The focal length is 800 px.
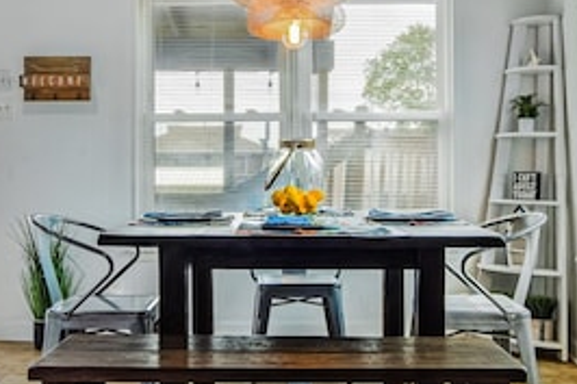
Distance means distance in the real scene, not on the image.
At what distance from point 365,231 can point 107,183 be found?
2.58 metres

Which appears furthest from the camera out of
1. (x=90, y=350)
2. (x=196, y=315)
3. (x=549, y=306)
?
(x=549, y=306)

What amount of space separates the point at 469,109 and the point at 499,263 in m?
0.90

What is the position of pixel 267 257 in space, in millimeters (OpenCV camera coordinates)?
(-62, 206, 2645)

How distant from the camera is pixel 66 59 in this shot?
4.80 metres

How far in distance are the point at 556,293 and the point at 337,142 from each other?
1511 mm

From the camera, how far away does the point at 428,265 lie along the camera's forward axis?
268cm

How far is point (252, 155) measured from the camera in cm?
482

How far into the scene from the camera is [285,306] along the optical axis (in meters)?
4.83

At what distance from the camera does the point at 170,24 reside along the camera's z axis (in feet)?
15.9

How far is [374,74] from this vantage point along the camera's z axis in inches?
186

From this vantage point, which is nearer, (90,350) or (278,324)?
(90,350)

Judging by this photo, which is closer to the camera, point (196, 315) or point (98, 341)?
point (98, 341)

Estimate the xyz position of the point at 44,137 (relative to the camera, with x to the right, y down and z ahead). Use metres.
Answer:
(-1.43, -0.33, 4.86)

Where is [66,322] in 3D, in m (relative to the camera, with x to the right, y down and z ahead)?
(-0.83, 0.48, 3.18)

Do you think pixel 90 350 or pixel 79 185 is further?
pixel 79 185

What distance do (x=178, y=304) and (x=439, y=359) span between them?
908 mm

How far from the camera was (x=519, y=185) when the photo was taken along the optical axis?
4.41 meters

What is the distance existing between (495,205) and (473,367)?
2.48m

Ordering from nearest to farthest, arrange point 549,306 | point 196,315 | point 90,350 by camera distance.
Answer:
point 90,350 < point 196,315 < point 549,306

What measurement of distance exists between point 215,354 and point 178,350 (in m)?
0.13

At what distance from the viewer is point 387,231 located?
2.60 m

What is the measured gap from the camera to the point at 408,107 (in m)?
4.74
